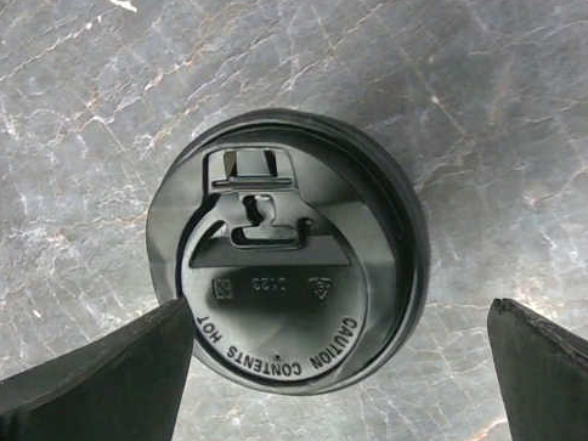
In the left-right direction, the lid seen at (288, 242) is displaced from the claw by fourteen millimetres to the left.
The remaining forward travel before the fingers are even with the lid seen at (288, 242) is thirteen millimetres.
